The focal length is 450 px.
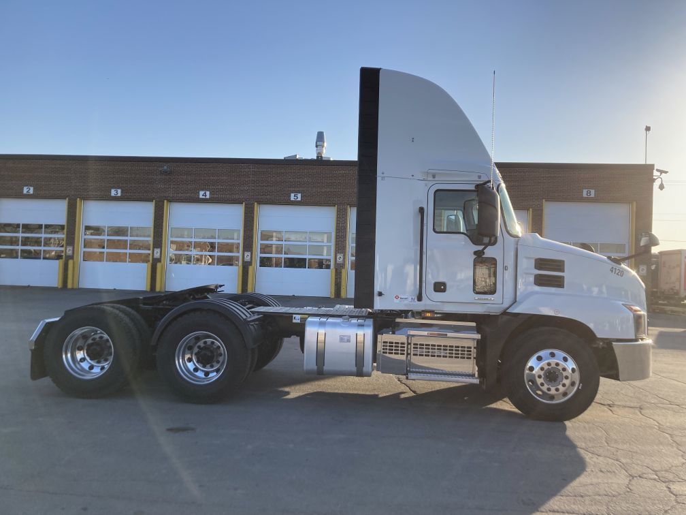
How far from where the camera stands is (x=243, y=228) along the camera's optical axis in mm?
20516

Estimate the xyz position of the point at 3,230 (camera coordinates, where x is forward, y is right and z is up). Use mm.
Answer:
(22156, -16843, 1332)

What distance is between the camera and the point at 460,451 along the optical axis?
423 cm

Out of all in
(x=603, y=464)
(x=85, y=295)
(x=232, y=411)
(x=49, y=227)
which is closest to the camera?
(x=603, y=464)

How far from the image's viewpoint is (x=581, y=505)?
3312 mm

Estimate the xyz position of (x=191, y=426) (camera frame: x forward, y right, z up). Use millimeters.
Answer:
(4723, -1599, -1779)

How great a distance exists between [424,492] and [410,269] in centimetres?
260

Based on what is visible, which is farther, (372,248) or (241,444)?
(372,248)

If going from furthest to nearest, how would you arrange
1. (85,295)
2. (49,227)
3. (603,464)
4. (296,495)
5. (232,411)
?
1. (49,227)
2. (85,295)
3. (232,411)
4. (603,464)
5. (296,495)

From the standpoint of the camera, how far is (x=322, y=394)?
602 centimetres

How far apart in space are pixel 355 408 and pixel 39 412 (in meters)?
3.60

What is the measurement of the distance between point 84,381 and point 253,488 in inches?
131

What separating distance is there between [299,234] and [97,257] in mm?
9932

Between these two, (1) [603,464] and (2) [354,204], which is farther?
(2) [354,204]

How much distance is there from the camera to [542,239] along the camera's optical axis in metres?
5.45

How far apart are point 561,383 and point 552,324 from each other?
2.18 ft

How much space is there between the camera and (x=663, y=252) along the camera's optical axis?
2473 cm

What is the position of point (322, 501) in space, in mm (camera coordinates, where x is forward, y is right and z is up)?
(3256, -146, -1776)

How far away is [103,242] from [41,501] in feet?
68.2

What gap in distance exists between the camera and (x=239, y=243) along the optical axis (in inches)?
816

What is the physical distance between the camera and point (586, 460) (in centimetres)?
412

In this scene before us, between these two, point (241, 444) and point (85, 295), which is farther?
point (85, 295)

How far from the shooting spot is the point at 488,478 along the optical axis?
12.2 feet
